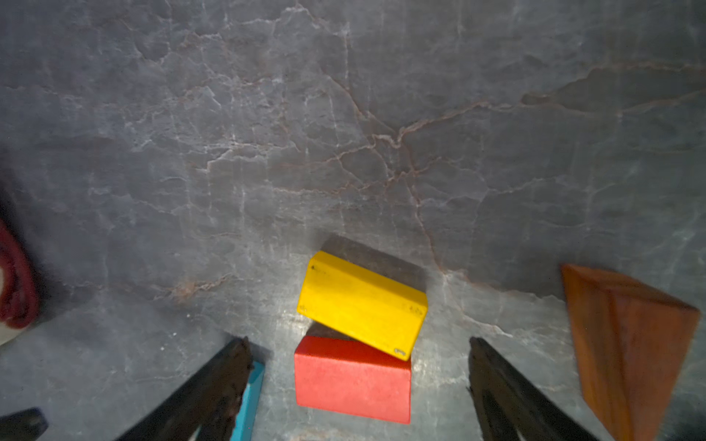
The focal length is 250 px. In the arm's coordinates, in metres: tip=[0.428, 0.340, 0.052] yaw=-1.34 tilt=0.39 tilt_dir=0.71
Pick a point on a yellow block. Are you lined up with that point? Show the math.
Yellow block: at (359, 302)
Going straight down, the gripper lands at: (364, 322)
Gap right in the picture ≈ -0.003 m
Gap up in the picture ≈ 0.009 m
Picture right, in the arm's axes = (cos(yaw), sin(yaw)) = (cos(-1.34), sin(-1.34)) = (0.229, -0.973)
Picture up, in the arm's axes = (-sin(yaw), cos(yaw)) = (0.973, 0.229)
Move = gap right × picture right + gap up × picture up = -0.003 × (0.229, -0.973) + 0.009 × (0.973, 0.229) = (0.008, 0.005) m
New position = tip + move = (0.428, 0.340) + (0.008, 0.005) = (0.436, 0.345) m
Distance to move = √(0.008² + 0.005²) = 0.009 m
Lined up (within 0.02 m)? 0.009 < 0.02, so yes
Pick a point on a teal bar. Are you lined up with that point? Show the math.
Teal bar: at (251, 411)
Going straight down, the gripper lands at: (364, 322)
Gap right in the picture ≈ -0.068 m
Gap up in the picture ≈ -0.064 m
Picture right, in the arm's axes = (cos(yaw), sin(yaw)) = (cos(-1.34), sin(-1.34)) = (0.229, -0.973)
Picture up, in the arm's axes = (-sin(yaw), cos(yaw)) = (0.973, 0.229)
Move = gap right × picture right + gap up × picture up = -0.068 × (0.229, -0.973) + (-0.064) × (0.973, 0.229) = (-0.078, 0.052) m
New position = tip + move = (0.428, 0.340) + (-0.078, 0.052) = (0.350, 0.392) m
Distance to move = √((-0.078)² + 0.052²) = 0.094 m
Lined up (within 0.02 m)? 0.094 ≥ 0.02, so no
